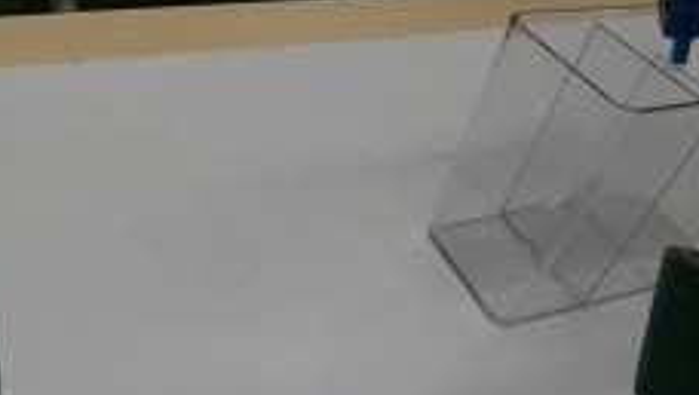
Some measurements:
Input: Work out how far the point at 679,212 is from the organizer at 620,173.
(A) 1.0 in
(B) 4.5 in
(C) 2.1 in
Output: (C) 2.1 in
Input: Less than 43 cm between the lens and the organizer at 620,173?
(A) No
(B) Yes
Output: (B) Yes
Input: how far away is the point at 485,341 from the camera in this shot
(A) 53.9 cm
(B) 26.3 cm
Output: (B) 26.3 cm
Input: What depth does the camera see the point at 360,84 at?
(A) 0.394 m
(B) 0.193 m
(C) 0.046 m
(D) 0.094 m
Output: (A) 0.394 m
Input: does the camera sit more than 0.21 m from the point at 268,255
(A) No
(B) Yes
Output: (B) Yes
